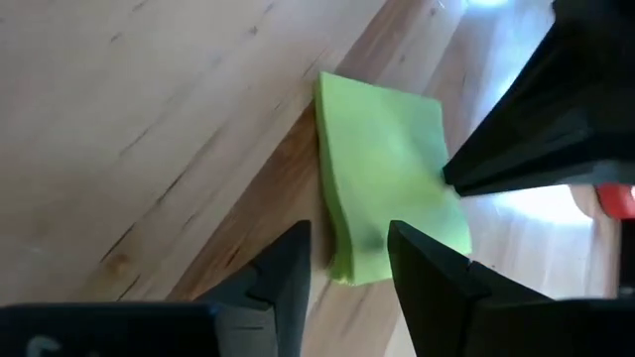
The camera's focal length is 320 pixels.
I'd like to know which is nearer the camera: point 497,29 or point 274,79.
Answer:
point 274,79
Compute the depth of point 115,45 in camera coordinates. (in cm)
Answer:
8.2 centimetres
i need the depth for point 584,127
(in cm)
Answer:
13.5 centimetres
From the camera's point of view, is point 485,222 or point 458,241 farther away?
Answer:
point 485,222
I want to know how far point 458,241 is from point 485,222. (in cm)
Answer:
3.7 centimetres
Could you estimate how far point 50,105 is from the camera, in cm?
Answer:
7.3 centimetres
